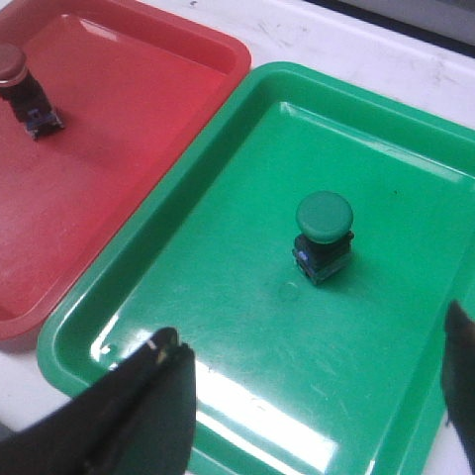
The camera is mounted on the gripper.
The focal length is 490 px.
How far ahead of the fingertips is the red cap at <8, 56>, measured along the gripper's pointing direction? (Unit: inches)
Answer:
Approx. 11.9 in.
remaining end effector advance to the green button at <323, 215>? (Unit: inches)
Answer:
Approx. 7.9 in.
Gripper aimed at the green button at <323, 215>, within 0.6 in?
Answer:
No.
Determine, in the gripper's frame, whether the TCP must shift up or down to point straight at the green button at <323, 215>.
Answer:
Down.
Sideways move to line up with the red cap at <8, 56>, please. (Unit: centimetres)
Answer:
23.6 cm to the left.
